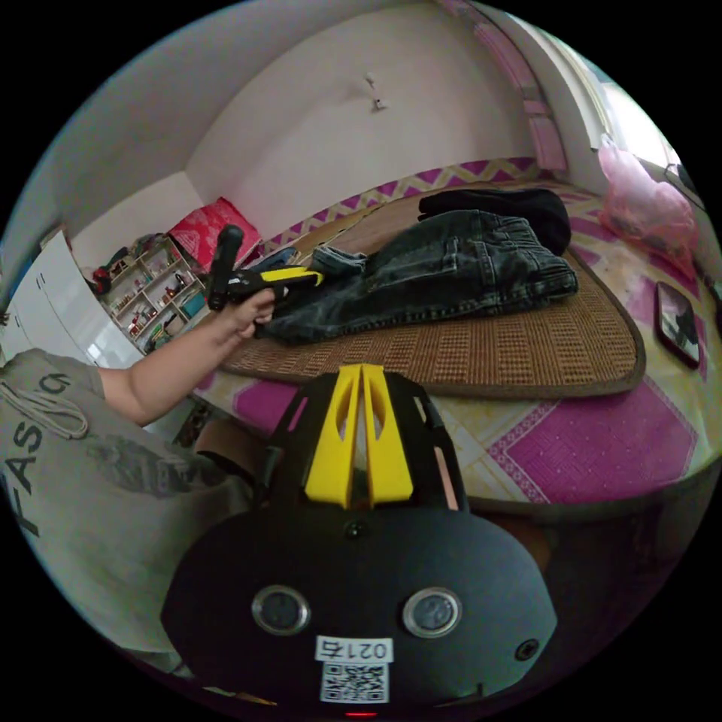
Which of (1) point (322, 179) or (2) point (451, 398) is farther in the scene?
(1) point (322, 179)

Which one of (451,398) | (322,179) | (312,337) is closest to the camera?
(451,398)

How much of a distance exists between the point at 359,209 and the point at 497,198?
1951 mm

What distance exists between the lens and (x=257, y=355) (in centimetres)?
40.4

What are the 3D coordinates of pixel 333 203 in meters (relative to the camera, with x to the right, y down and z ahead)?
(-0.315, -1.722, 1.848)

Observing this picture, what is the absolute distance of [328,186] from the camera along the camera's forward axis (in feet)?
5.578

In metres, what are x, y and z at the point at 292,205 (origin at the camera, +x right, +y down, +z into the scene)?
(-0.832, -1.885, 1.993)

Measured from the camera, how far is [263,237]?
2478 millimetres

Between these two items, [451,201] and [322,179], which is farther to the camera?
[322,179]

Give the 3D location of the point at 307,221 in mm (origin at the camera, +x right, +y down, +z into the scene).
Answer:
(-640, -1681, 2083)

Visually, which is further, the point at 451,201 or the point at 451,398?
the point at 451,201

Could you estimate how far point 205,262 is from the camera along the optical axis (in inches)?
79.04

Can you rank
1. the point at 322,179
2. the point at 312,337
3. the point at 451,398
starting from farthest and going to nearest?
the point at 322,179 > the point at 312,337 > the point at 451,398

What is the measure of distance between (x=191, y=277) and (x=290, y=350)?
2.979 metres

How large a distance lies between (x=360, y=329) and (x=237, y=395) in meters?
0.255

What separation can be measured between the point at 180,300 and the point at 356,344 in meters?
3.069

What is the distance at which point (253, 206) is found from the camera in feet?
6.900

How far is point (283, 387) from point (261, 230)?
3.120m

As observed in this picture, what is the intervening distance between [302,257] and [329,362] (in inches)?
35.82

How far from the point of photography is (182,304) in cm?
209.7

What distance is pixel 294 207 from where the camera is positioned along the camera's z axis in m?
2.004

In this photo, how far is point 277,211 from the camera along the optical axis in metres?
2.104

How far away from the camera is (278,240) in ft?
7.925
